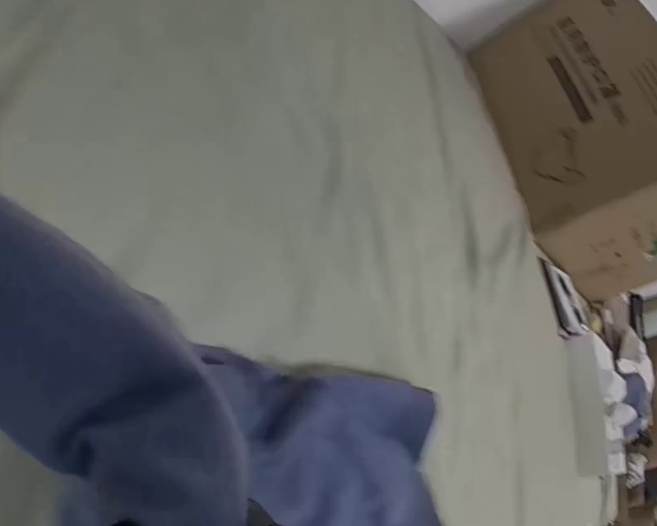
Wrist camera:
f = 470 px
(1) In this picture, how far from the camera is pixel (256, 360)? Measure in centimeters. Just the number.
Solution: 28
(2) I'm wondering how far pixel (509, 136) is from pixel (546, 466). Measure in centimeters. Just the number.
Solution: 73
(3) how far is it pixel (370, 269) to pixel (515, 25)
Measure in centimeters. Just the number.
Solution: 107
